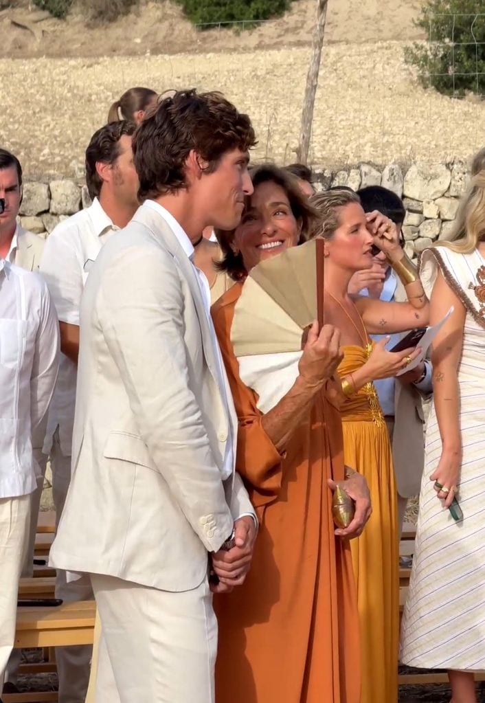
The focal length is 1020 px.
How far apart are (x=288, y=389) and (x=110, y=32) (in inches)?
1311

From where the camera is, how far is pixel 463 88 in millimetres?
23875

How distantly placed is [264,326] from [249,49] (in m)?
28.3

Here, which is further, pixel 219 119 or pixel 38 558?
pixel 38 558

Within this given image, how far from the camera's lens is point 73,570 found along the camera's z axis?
8.36 ft

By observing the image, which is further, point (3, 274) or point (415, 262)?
point (415, 262)

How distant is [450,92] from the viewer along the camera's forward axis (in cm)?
2381

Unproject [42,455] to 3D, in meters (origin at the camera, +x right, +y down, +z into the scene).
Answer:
(-0.88, 0.45, 4.48)

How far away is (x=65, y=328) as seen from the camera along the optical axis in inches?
166

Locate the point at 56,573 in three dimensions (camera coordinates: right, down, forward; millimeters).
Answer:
(-808, 965, 4449)

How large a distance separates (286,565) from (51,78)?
79.3ft

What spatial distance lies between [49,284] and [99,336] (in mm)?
1817

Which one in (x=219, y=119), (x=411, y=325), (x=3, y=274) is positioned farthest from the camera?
(x=411, y=325)

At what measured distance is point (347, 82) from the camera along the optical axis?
79.6ft

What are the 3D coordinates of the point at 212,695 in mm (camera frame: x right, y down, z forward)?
(-74, 852, 2539)

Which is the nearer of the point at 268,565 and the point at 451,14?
the point at 268,565

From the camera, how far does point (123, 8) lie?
114ft

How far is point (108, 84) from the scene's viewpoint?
24.6m

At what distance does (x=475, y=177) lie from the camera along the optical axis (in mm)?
3953

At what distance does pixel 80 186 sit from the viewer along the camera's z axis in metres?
14.8

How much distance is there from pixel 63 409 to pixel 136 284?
2.09 metres

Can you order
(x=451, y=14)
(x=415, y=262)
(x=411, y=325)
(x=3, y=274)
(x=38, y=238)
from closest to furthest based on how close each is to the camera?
1. (x=3, y=274)
2. (x=411, y=325)
3. (x=38, y=238)
4. (x=415, y=262)
5. (x=451, y=14)

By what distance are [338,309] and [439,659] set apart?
139cm
